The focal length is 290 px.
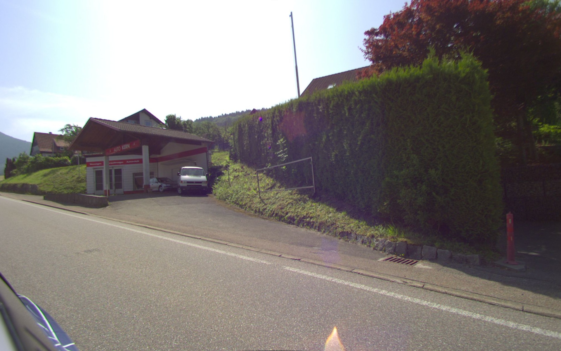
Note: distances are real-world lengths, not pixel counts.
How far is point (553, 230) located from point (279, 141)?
842 cm

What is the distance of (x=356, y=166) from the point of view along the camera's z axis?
7.06m

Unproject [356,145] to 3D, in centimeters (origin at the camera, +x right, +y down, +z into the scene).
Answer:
(196, -68, 710)

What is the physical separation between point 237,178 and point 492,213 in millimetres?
16073

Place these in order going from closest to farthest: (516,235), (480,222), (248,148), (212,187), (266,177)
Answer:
(516,235) < (480,222) < (266,177) < (248,148) < (212,187)

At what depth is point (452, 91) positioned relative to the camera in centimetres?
552

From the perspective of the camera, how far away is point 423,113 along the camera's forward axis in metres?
5.81

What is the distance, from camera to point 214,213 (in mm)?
12296

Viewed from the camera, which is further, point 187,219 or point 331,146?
point 187,219

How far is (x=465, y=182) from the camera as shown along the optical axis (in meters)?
5.38

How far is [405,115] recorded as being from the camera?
6.01 m

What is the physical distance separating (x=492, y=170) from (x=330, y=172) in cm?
404

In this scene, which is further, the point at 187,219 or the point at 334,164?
the point at 187,219

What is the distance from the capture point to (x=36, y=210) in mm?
16147

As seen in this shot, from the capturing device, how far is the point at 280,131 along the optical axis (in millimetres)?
12154

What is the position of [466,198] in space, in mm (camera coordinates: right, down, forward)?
(3500, 432, 5361)

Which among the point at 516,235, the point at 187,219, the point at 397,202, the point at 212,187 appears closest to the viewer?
the point at 516,235

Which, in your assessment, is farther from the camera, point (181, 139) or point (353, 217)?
point (181, 139)

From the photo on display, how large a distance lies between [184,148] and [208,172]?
516 centimetres

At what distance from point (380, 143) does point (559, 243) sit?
3955 millimetres

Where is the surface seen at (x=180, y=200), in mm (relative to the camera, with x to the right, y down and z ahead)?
(-5673, 1481, 17266)

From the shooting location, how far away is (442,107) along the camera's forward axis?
18.4ft

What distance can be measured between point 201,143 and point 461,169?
22881mm
